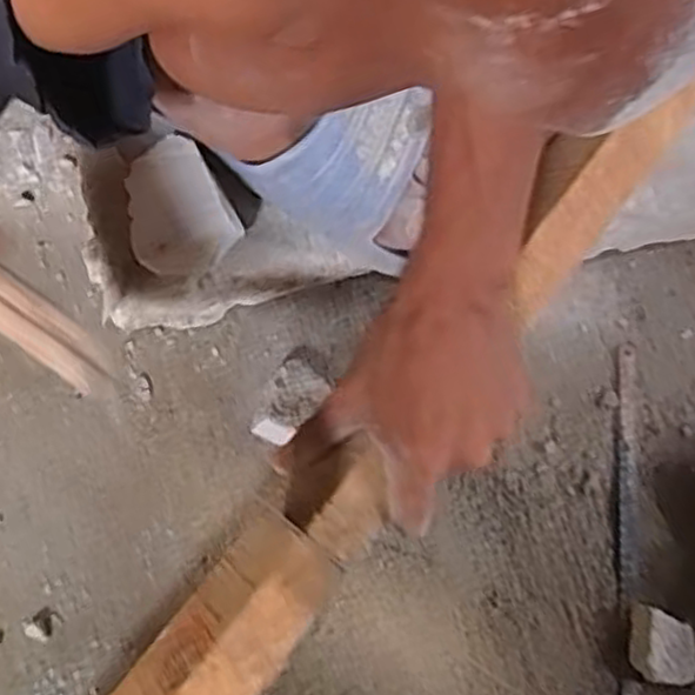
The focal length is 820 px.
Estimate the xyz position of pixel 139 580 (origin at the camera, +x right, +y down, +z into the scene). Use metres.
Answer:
(-0.130, 0.145, 0.509)

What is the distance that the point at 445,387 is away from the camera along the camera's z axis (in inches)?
15.81

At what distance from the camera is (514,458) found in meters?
0.559

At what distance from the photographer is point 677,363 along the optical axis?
1.940 ft

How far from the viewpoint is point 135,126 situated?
0.390 m

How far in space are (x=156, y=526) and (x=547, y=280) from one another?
283 millimetres

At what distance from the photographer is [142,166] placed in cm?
48.8

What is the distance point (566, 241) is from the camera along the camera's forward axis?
0.470 metres

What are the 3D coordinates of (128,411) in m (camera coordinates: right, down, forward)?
(-0.147, 0.042, 0.543)

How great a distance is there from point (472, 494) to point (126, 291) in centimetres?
25.7

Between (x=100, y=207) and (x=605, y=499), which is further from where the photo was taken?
(x=605, y=499)

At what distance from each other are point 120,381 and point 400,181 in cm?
23.1

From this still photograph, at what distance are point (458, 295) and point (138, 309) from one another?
20.7cm

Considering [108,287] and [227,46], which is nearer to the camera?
[227,46]

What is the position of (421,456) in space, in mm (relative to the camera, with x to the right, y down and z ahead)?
(35, 53, 407)

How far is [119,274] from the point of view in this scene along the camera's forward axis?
1.577ft

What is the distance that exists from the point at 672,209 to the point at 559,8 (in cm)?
46.7

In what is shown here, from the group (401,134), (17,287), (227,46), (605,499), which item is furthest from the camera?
(605,499)

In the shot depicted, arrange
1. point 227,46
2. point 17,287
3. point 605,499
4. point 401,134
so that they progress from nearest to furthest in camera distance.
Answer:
point 227,46 < point 17,287 < point 401,134 < point 605,499

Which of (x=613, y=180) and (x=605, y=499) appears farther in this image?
(x=605, y=499)

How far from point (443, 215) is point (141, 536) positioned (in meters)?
0.289

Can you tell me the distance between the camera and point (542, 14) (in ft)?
0.398

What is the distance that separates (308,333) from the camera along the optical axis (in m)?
0.570
